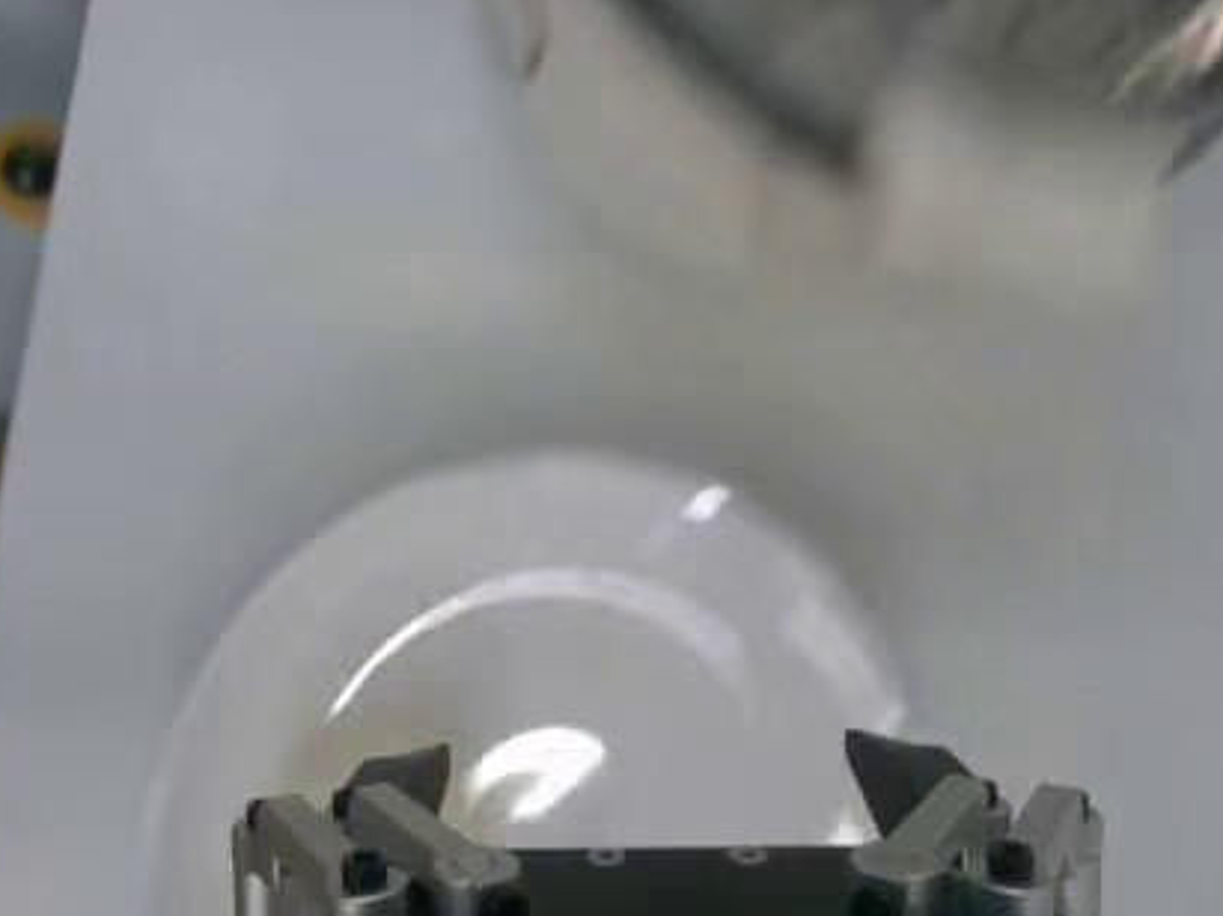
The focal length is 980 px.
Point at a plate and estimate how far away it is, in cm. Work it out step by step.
Location: (563, 614)
Endpoints: (146, 844), (839, 583)
Apparent span = √((839 - 146)² + (844 - 583)²) = 741 px
Actual span ≈ 29.1 cm
Depth = focal length × actual span / apparent span = 980 × 29.1 / 741 = 38.5 cm
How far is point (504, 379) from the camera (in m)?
0.412
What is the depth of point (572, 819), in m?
0.415
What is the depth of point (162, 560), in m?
0.381
